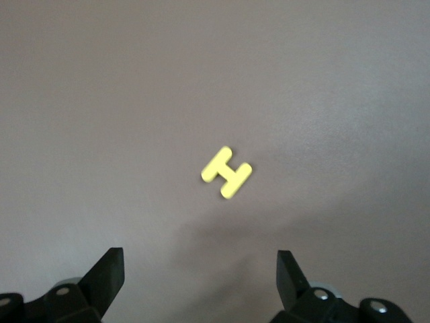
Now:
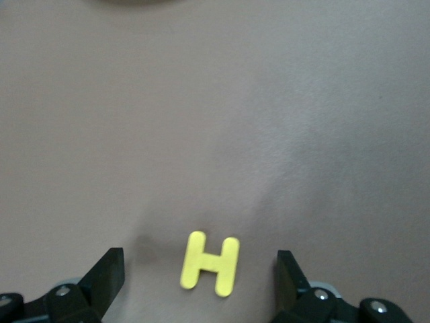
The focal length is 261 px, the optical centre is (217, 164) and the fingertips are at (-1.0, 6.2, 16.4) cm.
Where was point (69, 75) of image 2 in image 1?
out of view
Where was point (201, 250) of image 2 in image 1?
[224, 162]
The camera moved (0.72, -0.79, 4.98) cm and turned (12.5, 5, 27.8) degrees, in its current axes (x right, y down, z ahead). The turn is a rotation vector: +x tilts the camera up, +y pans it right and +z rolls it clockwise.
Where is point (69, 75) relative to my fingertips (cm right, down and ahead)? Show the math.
In image 1: out of view, so can't triangulate
Depth ≈ 20.6 cm
Right of the camera = (x − centre x) × depth / focal length = (69 − 217) × 20.6 / 261 = -11.7 cm
Down from the camera = (y − centre y) × depth / focal length = (75 − 164) × 20.6 / 261 = -7.0 cm
From the fingertips = (right, down, depth) − fingertips = (-11.7, -7.0, 20.6) − (-1.0, 6.2, 16.4) = (-10.7, -13.2, 4.2) cm
Between the fingers? no
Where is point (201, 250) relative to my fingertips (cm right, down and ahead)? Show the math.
In image 1: (224, 162)
Lens distortion: small
Without the rotation = (224, 162) rotated by (-12.5, -5, -27.8) degrees = (214, 220)
Shift in y = 220 − 250 = -30 px
Pixels from centre = 220 − 164 = 56 px
Depth = (focal length × move down − pixels from centre × move ahead) / shift = (261 × (-0.79) − 56 × 4.98) / (-30) = (-206.19 − 278.88) / (-30) = -485.07 / (-30) = 16.2 cm
Right of the camera = (x − centre x) × depth / focal length = (201 − 217) × 16.2 / 261 = -1.0 cm
Down from the camera = (y − centre y) × depth / focal length = (250 − 164) × 16.2 / 261 = 5.3 cm
From the fingertips = (right, down, depth) − fingertips = (-1.0, 5.3, 16.2) − (-1.0, 6.2, 16.4) = (0.0, -0.9, -0.2) cm
Between the fingers? yes
